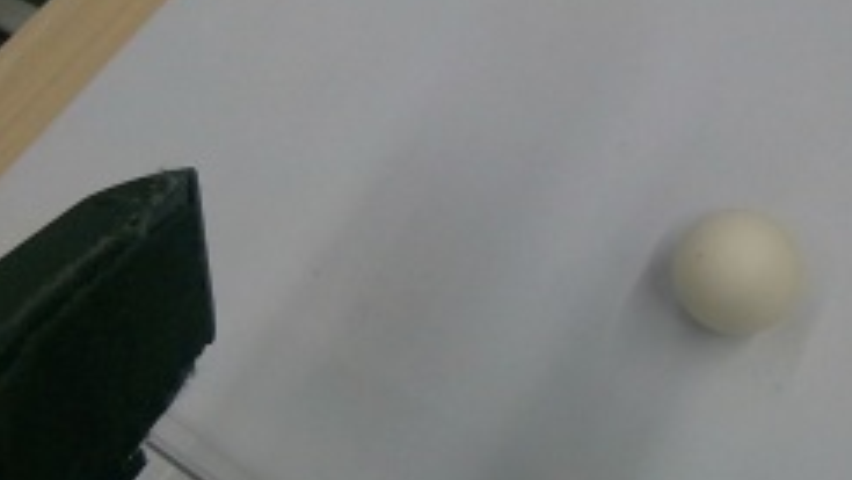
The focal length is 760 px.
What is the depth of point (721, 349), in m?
0.257
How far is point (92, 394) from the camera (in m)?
0.065
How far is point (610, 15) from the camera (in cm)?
33.6
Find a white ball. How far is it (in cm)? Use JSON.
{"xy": [735, 266], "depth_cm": 23.1}
